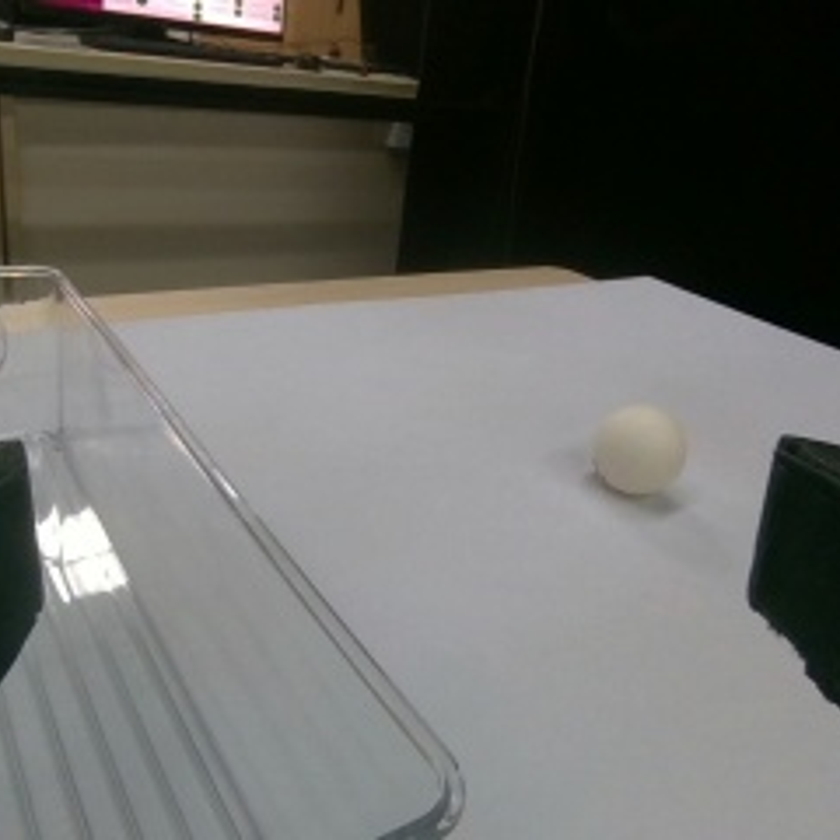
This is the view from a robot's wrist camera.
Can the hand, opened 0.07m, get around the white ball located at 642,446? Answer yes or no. yes
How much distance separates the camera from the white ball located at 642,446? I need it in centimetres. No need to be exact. It's roughly 32cm from the lens.
